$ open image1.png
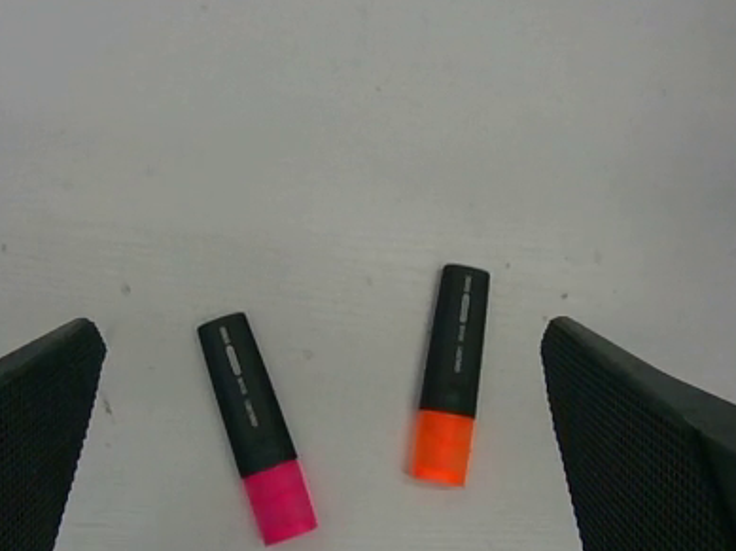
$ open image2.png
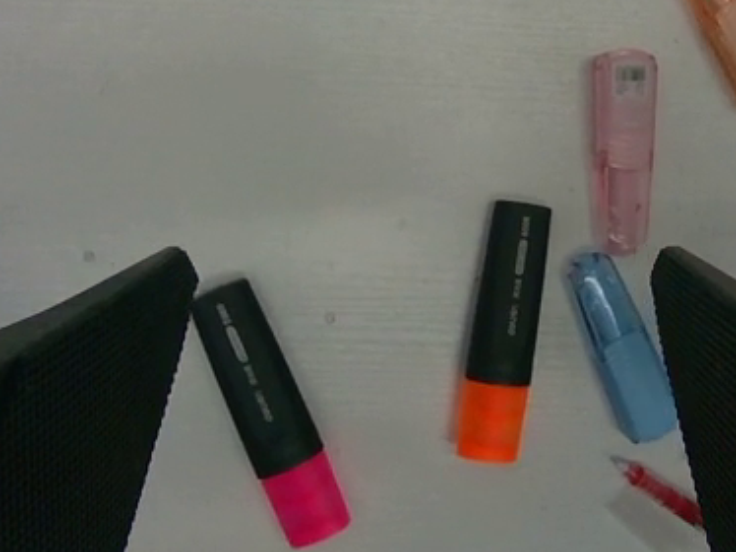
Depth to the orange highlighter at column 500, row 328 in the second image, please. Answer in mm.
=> 305
